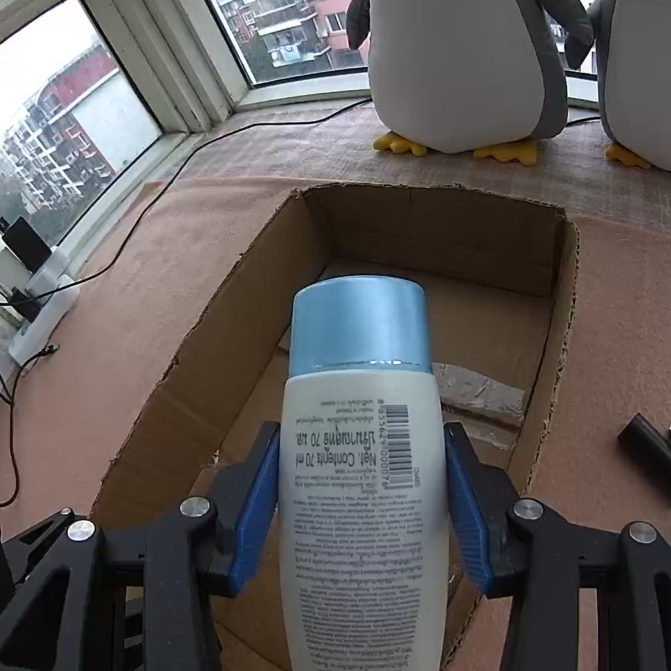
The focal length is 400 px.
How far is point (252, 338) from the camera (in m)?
0.233
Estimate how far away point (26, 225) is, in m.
0.336
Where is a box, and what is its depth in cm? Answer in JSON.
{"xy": [204, 372], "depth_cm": 20.6}
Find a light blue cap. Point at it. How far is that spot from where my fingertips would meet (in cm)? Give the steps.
Where the fingertips would meet: at (363, 438), depth ≈ 12.9 cm
Light blue cap: at (361, 325), depth ≈ 10.9 cm
Forward = object depth - fingertip depth = 10.9 - 12.9 = -2.0 cm
Right of the fingertips ≈ -0.1 cm
Down from the fingertips ≈ -3.7 cm
Distance = √(forward² + right² + down²) = √((-2.0)² + (-0.1)² + (-3.7)²) = 4.2 cm
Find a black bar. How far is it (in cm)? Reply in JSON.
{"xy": [659, 465], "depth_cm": 13.9}
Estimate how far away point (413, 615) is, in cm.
8.1
